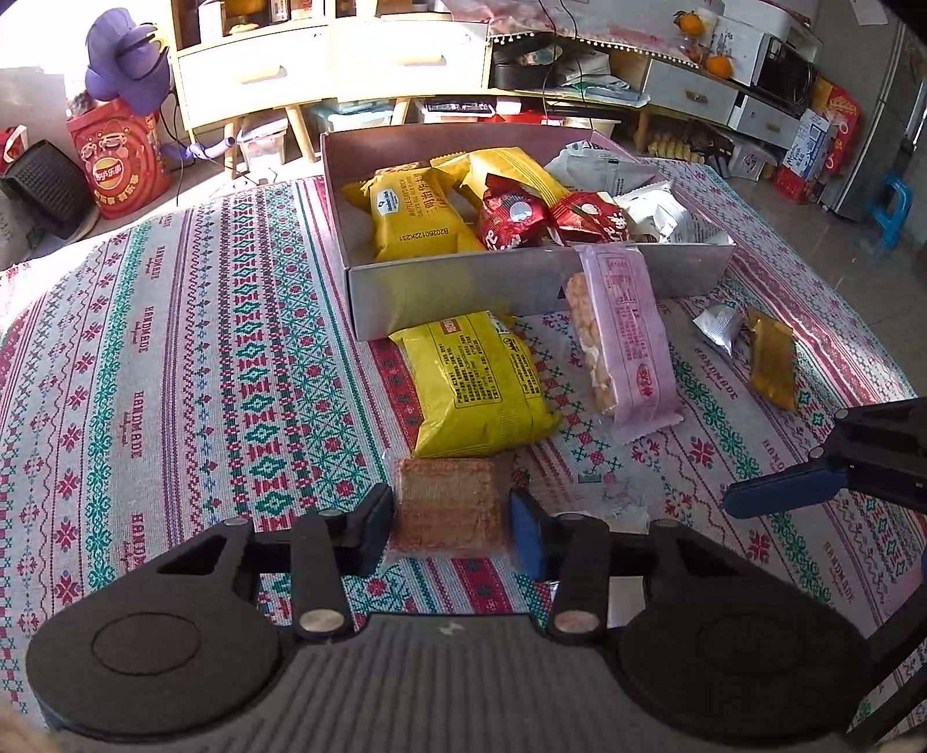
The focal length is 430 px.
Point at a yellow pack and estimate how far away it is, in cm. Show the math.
Location: (475, 383)
Opposite edges: (417, 397), (537, 372)
Size in the image = √((537 − 417)² + (397 − 372)²) = 123 px
Actual size ≈ 5.1 cm
Depth = focal length × actual size / size in the image = 430 × 5.1 / 123 = 17.8 cm
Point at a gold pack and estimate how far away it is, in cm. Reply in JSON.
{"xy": [771, 365], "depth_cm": 21.5}
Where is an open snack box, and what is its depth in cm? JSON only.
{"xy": [522, 284], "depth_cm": 21.3}
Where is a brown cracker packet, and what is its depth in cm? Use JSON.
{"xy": [449, 504], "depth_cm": 14.1}
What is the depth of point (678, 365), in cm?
22.3
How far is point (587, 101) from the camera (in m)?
1.024
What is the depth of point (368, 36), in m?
0.741
